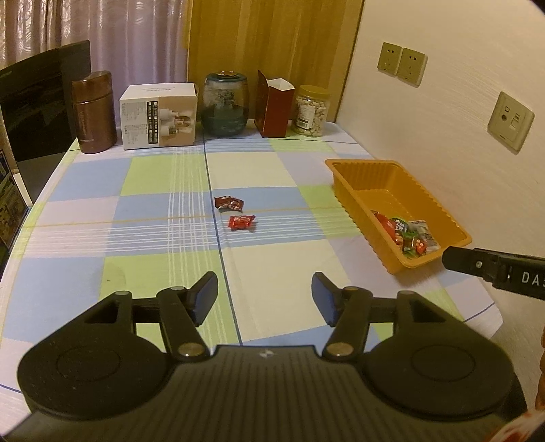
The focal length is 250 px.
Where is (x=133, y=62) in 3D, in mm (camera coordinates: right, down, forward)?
(-770, -895, 1150)

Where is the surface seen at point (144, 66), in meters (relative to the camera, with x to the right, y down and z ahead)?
(-0.700, -0.861, 1.176)

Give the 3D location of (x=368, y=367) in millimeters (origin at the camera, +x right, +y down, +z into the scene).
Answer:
(26, 38, 51)

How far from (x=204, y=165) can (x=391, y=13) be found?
660mm

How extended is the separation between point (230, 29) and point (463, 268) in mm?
717

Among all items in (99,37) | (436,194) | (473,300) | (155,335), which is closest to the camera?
(155,335)

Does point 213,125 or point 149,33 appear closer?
point 213,125

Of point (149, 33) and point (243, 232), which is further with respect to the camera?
point (149, 33)

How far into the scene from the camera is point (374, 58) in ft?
1.946

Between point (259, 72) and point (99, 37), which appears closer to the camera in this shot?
point (259, 72)

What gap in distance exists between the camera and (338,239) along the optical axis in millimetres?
416

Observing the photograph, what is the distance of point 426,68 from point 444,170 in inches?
9.67

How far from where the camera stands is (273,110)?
615 mm

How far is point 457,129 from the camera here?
1.308 feet

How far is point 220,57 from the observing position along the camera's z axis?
1.967 feet

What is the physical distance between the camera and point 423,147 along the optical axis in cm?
50.3

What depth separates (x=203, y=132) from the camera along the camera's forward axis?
65.6 centimetres

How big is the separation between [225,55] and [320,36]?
29.2 cm

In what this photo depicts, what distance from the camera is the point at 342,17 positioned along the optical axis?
0.581 meters

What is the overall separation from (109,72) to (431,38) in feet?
2.514

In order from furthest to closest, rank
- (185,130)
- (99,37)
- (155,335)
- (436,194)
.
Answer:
(99,37) → (185,130) → (436,194) → (155,335)

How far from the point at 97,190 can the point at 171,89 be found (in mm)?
299

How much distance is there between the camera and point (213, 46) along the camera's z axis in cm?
57.2
